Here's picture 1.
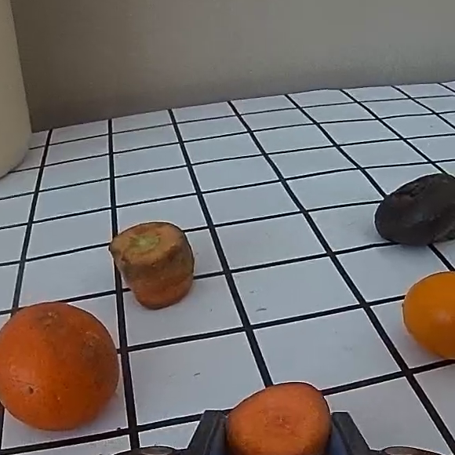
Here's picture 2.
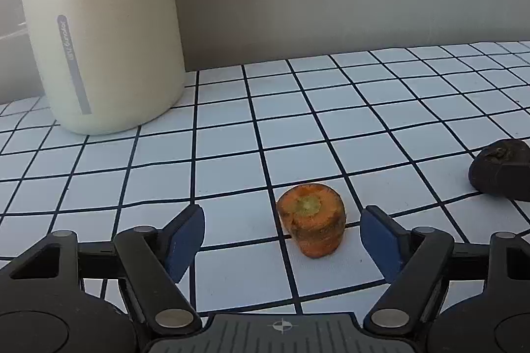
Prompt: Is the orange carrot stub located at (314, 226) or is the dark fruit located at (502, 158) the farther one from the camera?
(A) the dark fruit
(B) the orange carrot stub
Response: (A)

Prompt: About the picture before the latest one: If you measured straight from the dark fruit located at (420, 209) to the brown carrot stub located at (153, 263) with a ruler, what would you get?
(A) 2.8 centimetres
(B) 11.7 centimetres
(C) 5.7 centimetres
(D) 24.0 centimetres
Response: (B)

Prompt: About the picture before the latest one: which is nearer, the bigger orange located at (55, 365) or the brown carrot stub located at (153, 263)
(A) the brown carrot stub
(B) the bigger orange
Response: (B)

